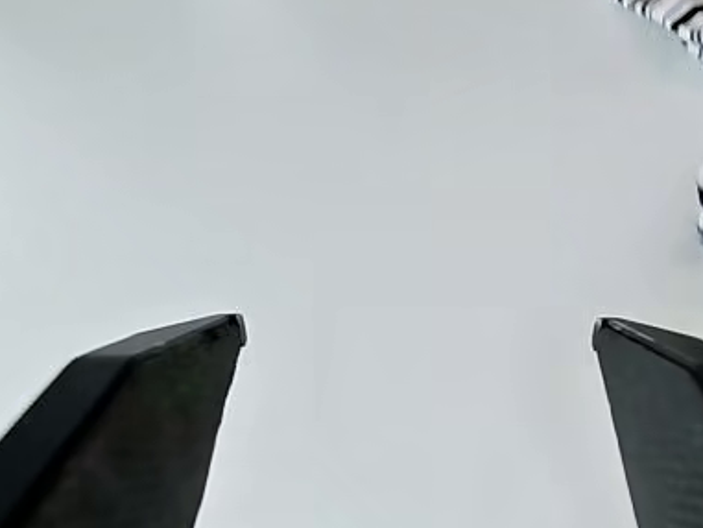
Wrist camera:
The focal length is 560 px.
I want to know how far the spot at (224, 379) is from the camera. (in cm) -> Approx. 9.7 cm.
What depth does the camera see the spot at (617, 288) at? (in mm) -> Approx. 142 mm.
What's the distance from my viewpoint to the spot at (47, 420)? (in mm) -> Approx. 65 mm.
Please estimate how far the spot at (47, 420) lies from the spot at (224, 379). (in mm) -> Approx. 34 mm.
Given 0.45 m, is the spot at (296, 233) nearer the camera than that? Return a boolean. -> True
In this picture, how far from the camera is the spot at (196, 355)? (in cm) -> Approx. 8.8 cm.
